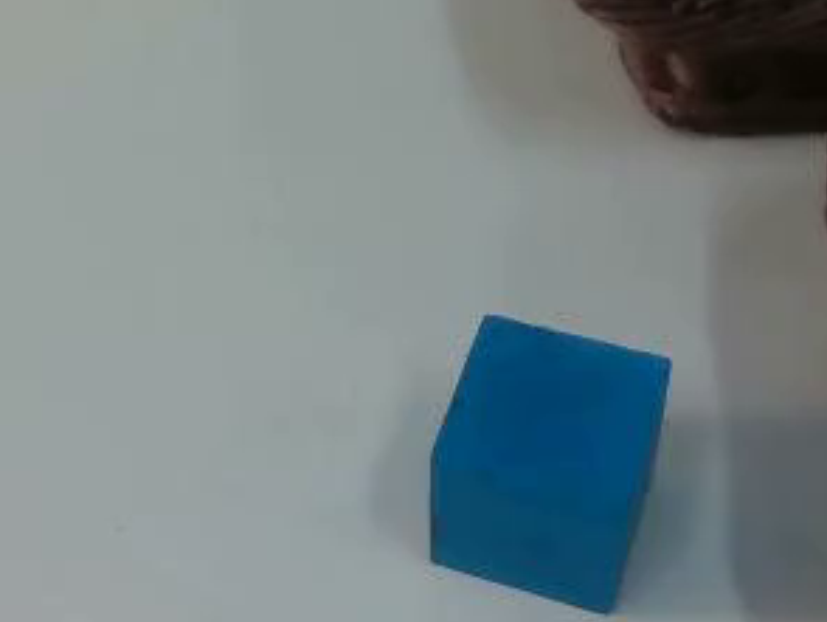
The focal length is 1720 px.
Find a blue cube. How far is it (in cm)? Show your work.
Location: (552, 460)
Edge pixels: (506, 587), (578, 336)
Size in pixels = √((578 − 506)² + (587 − 336)²) = 261 px
Actual size ≈ 6.7 cm
Depth = focal length × actual size ÷ size in pixels = 1720 × 6.7 ÷ 261 = 44.2 cm
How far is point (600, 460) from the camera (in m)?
0.411
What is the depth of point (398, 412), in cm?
48.4
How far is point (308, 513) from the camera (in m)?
0.465
